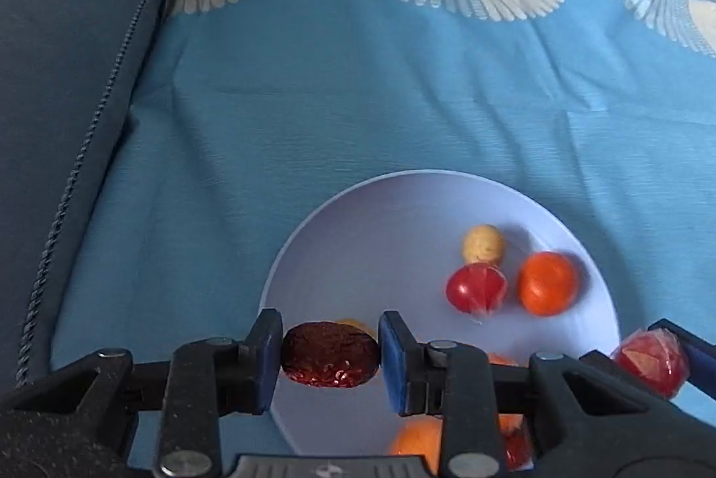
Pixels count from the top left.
- To swap the red wrapped fruit at (x=477, y=289) and the dark red wrinkled date at (x=331, y=355), which way should someone at the camera slide the red wrapped fruit at (x=477, y=289), left or right?
= left
- To nest the tan round fruit at (x=485, y=245) onto the dark red wrinkled date at (x=331, y=355), which horizontal direction must the tan round fruit at (x=485, y=245) move as the camera sees it: right or left?
= left
- If pixel size alone were used to judge real size, would that method underestimate or overestimate the dark red wrinkled date at (x=331, y=355) relative to the tan round fruit at (x=485, y=245)?
= overestimate
- If a depth cutoff kept only the closer of the tan round fruit at (x=485, y=245) and the dark red wrinkled date at (x=331, y=355), would the tan round fruit at (x=485, y=245) be cut out?
= yes
